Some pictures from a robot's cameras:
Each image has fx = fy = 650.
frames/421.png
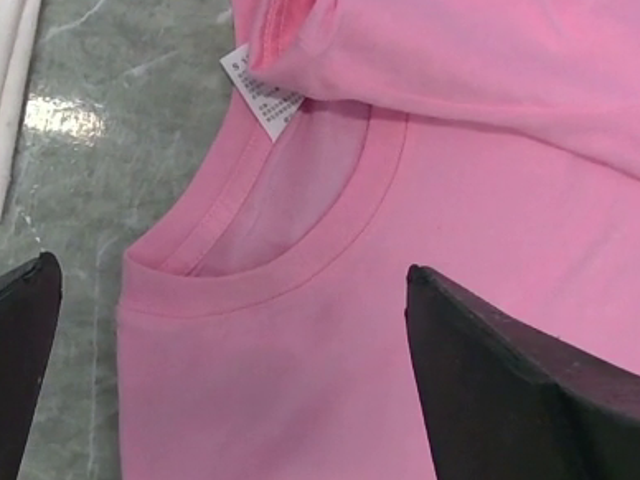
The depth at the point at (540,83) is 30.4 cm.
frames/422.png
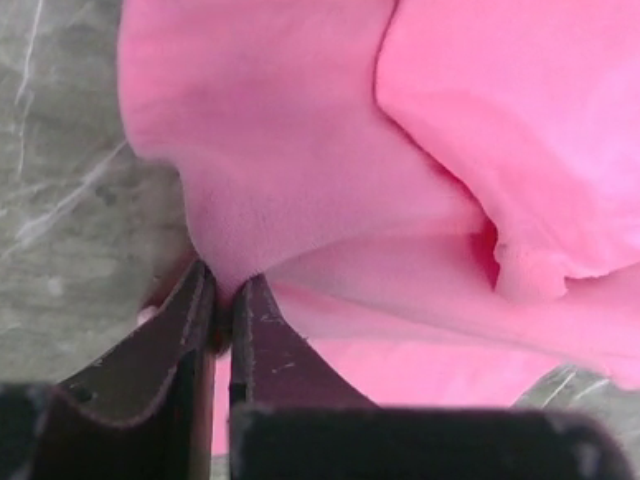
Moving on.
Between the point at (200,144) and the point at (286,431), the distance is 14.7 cm.
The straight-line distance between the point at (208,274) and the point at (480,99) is 10.1 cm.
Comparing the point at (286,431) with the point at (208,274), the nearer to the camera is the point at (286,431).
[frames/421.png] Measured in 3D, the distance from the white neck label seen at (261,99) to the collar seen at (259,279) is 7.8 cm.
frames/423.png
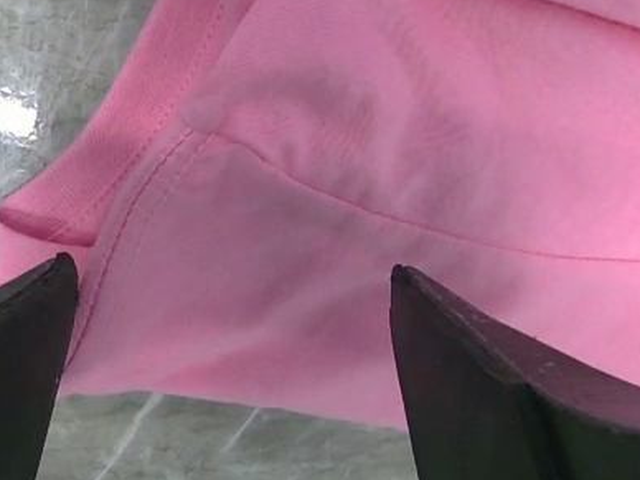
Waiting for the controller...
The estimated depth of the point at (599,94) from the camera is 16.3 cm.
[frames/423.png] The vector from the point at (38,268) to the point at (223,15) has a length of 6.8 cm.
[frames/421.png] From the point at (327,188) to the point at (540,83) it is 11.0 cm.
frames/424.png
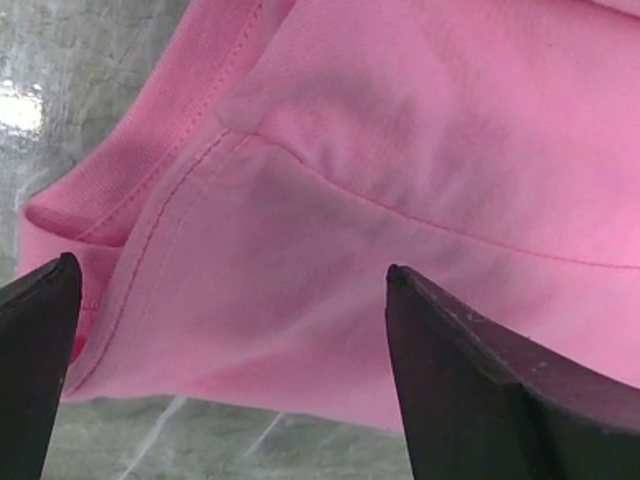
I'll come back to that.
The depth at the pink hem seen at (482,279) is 17.5 cm.
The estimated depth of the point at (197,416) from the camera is 19.9 cm.
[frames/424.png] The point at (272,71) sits 13.5 cm from the camera.
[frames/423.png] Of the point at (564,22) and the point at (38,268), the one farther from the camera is the point at (564,22).
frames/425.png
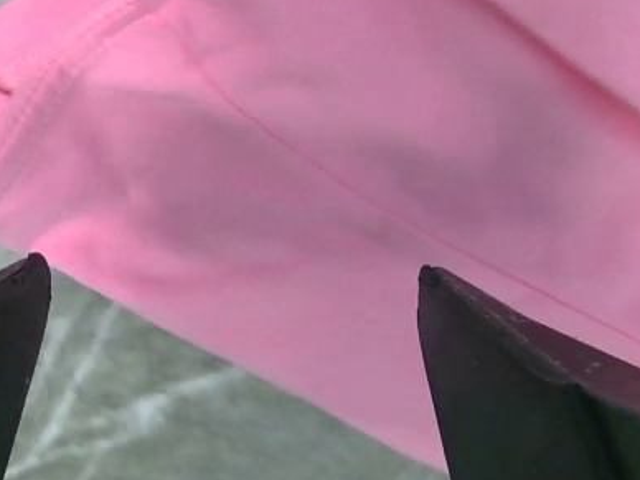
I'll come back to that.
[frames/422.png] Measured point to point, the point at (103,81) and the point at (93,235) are 5.5 cm apart.
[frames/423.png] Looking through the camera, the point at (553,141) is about 16.4 cm away.
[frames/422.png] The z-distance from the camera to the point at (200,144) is 17.2 cm.
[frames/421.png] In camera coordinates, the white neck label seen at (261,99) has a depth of 27.6 cm.
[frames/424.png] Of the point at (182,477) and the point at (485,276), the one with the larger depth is the point at (182,477).
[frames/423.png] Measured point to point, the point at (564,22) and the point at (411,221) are 5.9 cm apart.
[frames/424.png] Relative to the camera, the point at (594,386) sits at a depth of 8.5 cm.
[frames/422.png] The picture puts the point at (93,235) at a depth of 20.7 cm.
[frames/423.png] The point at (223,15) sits 14.0 cm from the camera.
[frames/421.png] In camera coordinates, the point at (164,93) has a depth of 26.4 cm.
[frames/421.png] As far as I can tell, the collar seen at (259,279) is 28.5 cm from the camera.
